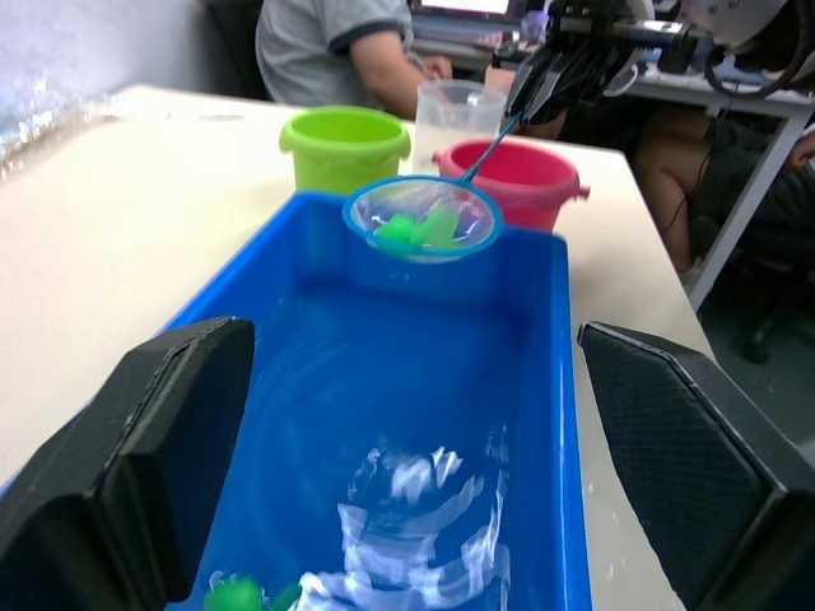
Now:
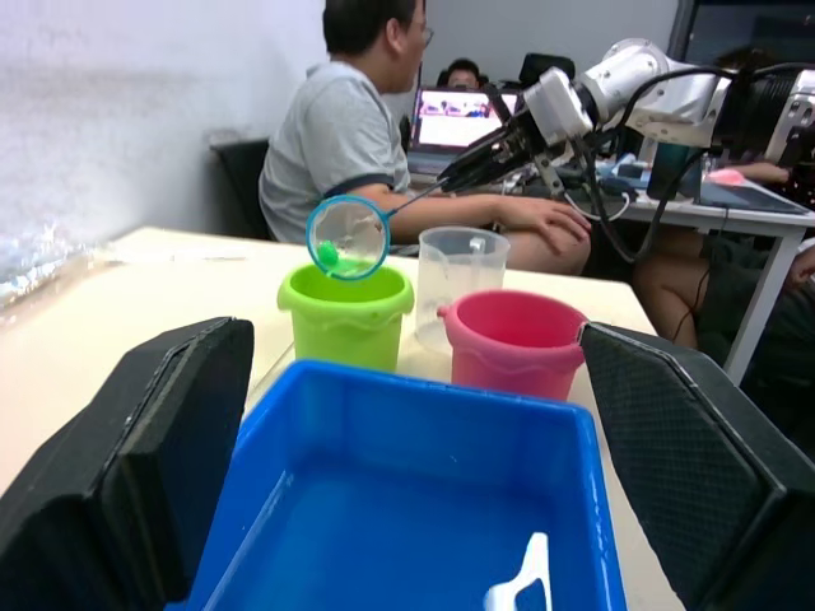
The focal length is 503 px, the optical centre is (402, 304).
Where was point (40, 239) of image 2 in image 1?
[32, 89]
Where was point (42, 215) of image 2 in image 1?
[31, 63]
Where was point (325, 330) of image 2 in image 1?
[326, 170]
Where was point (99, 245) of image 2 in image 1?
[94, 98]
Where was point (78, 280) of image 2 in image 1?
[76, 133]
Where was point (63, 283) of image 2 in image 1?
[62, 134]
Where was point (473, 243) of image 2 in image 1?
[470, 98]
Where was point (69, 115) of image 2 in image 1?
out of view
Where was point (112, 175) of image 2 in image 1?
[98, 23]
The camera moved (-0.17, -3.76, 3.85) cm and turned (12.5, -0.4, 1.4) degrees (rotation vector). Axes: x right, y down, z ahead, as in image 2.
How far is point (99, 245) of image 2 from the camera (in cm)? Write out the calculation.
Same point in image 1: (94, 98)
Lens distortion: small
Without the rotation = (94, 98) rotated by (-12.5, 0.4, -1.4) degrees = (114, 225)
Parallax in y = 225 − 245 = -20 px
Pixels from centre = 225 − 304 = -79 px
Depth = (focal length × move down − pixels from centre × move ahead) ÷ parallax = (503 × (-3.76) − (-79) × 3.85) ÷ (-20) = (-1891.28 − (-304.15)) ÷ (-20) = -1587.13 ÷ (-20) = 79.4 cm
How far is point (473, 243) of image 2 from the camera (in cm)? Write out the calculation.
Same point in image 1: (470, 98)
Lens distortion: small
Without the rotation = (470, 98) rotated by (-12.5, 0.4, -1.4) degrees = (466, 216)
Parallax in y = 216 − 243 = -27 px
Pixels from centre = 216 − 304 = -88 px
Depth = (focal length × move down − pixels from centre × move ahead) ÷ parallax = (503 × (-3.76) − (-88) × 3.85) ÷ (-27) = (-1891.28 − (-338.8)) ÷ (-27) = -1552.48 ÷ (-27) = 57.5 cm
